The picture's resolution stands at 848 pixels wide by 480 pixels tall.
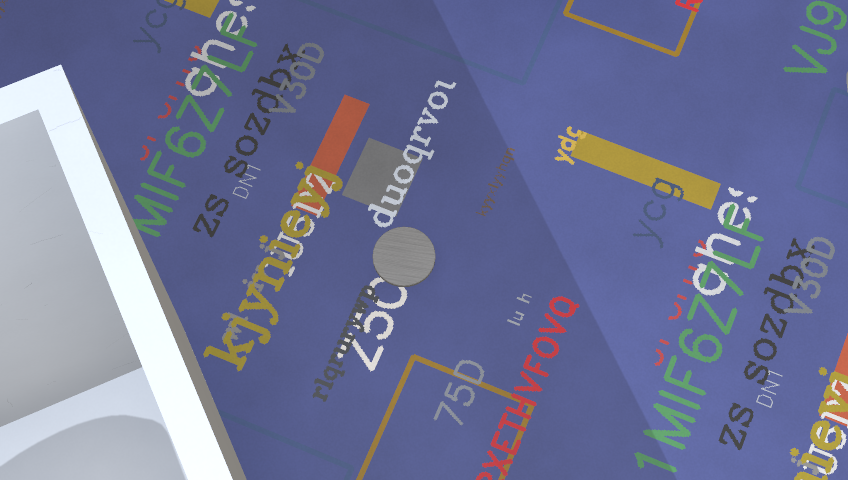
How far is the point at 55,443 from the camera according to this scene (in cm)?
60.7

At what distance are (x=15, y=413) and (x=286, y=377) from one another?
0.099 metres

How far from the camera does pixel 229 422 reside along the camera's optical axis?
0.612 metres

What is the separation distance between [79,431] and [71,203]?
0.532ft

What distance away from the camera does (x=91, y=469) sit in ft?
1.980

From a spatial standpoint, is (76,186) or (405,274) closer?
(76,186)

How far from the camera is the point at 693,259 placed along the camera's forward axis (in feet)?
2.079

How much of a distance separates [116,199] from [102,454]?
222mm

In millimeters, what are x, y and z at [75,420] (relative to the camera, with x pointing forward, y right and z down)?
(610, -127, 66)

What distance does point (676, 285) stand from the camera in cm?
63.0

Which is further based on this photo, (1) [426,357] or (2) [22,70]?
(2) [22,70]

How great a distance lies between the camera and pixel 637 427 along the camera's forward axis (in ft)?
2.005

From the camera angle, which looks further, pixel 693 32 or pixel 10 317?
pixel 693 32

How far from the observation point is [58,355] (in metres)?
0.570

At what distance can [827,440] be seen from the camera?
609mm

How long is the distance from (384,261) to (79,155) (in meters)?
0.234

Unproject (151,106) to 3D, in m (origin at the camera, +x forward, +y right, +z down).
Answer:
(0.657, -0.107, -0.053)
